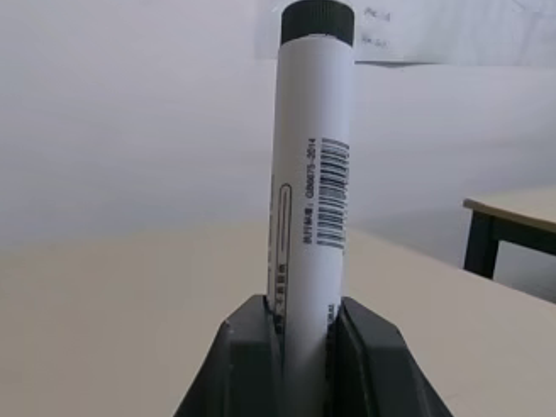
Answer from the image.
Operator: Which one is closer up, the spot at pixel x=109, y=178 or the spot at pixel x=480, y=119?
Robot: spot at pixel x=109, y=178
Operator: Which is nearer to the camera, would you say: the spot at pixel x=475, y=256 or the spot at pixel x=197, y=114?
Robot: spot at pixel x=197, y=114
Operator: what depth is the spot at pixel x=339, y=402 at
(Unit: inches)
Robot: 4.3
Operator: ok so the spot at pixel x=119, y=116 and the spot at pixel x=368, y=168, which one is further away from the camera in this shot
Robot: spot at pixel x=368, y=168
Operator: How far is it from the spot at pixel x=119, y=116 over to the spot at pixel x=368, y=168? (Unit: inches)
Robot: 20.2
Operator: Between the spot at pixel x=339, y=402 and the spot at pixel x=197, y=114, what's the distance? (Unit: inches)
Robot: 36.6
